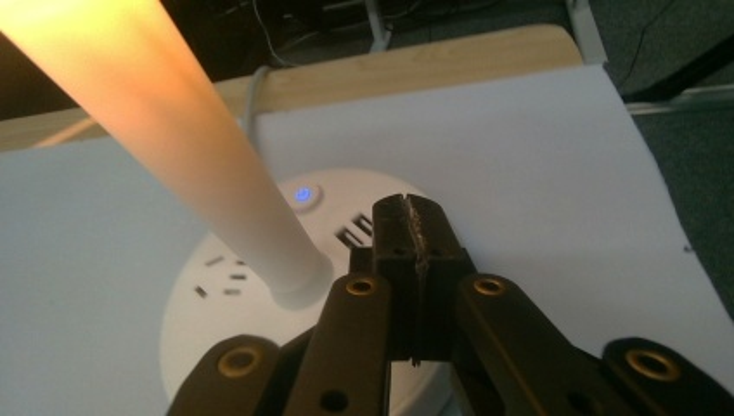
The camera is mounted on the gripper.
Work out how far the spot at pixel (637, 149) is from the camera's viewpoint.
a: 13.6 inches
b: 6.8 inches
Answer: b
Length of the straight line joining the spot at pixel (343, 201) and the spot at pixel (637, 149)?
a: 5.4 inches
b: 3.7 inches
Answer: a
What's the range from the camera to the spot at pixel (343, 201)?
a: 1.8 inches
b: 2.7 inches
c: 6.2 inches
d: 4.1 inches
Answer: c
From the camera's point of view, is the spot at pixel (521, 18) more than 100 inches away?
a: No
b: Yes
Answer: a
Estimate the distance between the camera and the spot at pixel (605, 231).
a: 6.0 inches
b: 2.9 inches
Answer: a
